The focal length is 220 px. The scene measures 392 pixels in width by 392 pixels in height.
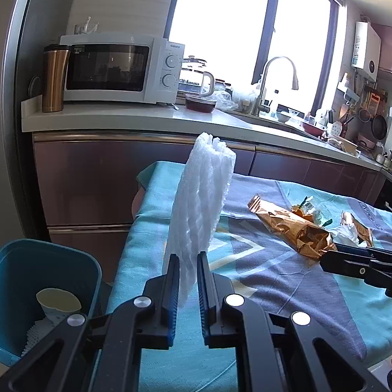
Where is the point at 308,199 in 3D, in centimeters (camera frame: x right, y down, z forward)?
(23.2, 0.6, 40.7)

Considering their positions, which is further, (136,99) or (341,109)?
(341,109)

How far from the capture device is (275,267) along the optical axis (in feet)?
0.89

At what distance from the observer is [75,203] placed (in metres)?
0.61

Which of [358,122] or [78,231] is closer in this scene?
[78,231]

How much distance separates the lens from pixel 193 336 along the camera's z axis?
0.17 m

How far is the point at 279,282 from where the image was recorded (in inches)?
9.81

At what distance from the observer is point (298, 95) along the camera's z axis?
4.980 ft

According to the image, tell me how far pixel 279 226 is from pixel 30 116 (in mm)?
614

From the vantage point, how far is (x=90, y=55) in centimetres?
55.6

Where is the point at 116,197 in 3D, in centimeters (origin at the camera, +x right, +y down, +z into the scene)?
(-25.0, 0.5, 65.3)

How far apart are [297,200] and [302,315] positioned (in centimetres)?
46.3

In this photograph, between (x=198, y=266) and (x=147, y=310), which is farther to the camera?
(x=198, y=266)

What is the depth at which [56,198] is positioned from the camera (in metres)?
0.57

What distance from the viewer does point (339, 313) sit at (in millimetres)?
210

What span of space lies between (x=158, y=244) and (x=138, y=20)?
1106 millimetres

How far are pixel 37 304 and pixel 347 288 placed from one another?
541 millimetres
